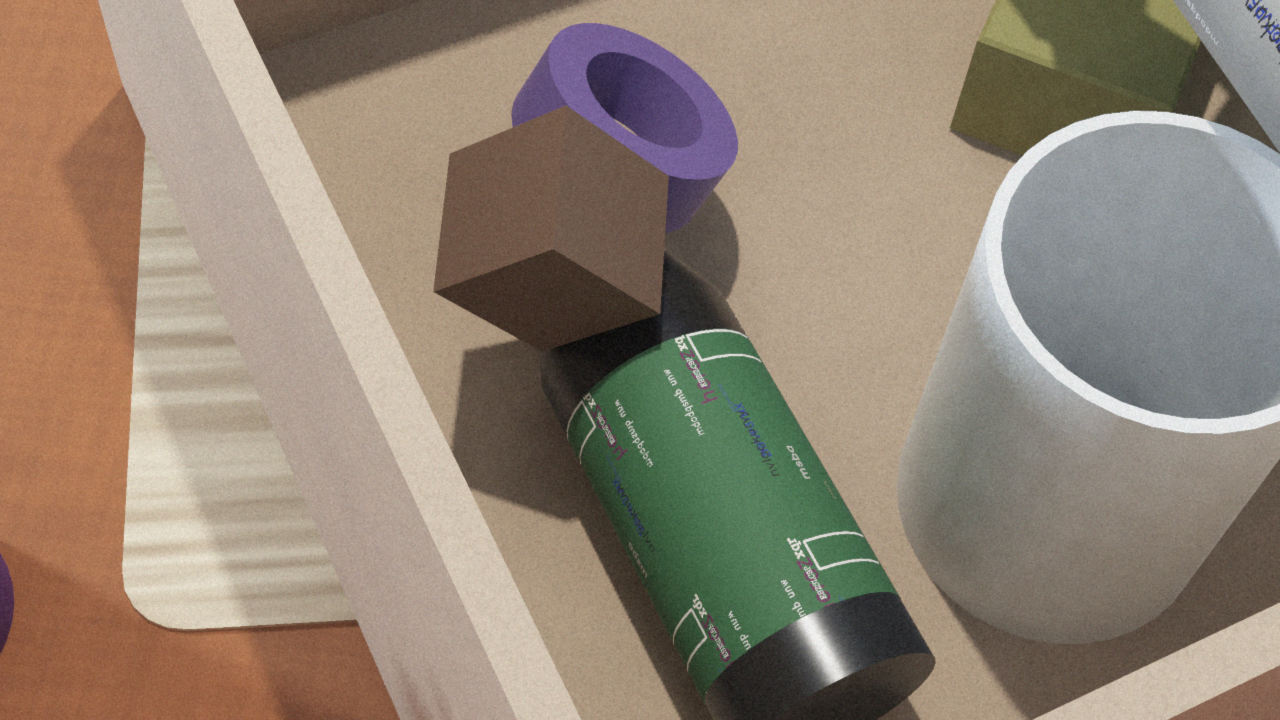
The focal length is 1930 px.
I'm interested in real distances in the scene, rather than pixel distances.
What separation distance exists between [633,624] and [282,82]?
181mm

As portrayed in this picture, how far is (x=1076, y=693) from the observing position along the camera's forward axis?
44.3 cm

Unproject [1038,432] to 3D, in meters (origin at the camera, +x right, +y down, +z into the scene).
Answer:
(0.078, 0.014, 0.379)

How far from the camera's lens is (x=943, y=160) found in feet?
1.70

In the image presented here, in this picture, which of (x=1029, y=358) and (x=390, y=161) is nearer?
(x=1029, y=358)

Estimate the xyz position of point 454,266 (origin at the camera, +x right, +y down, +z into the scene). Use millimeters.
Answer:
(-40, -20, 415)

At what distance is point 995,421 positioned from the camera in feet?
1.28

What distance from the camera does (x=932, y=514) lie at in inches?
17.29

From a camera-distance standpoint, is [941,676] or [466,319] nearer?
[941,676]

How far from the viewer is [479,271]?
40.9 cm

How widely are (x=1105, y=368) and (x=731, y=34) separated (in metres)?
0.14

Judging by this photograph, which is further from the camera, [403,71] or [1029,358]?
[403,71]

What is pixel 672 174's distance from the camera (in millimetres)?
446

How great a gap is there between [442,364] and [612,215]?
8.3cm

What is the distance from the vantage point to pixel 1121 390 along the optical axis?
1.570 ft

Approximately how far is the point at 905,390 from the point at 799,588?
0.10m

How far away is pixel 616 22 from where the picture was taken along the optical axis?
53.5 cm
